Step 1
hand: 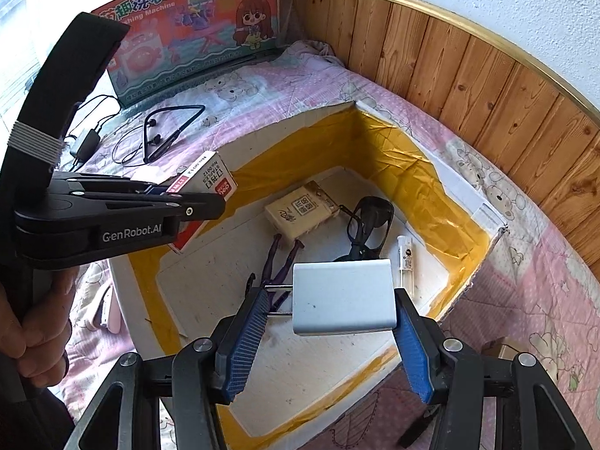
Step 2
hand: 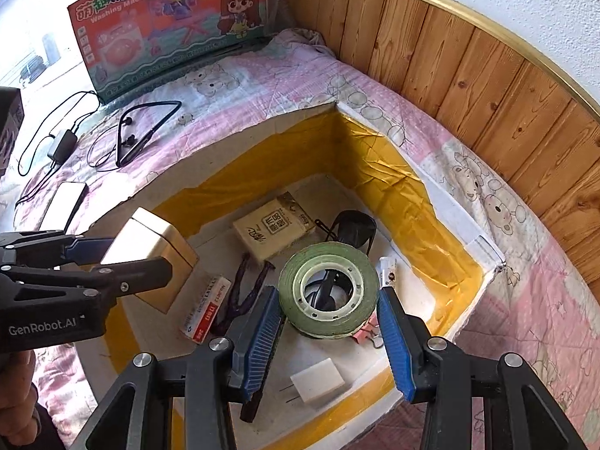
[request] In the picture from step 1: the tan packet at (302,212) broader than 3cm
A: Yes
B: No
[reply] A
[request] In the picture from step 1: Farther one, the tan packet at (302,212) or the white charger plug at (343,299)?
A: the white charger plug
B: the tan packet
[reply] B
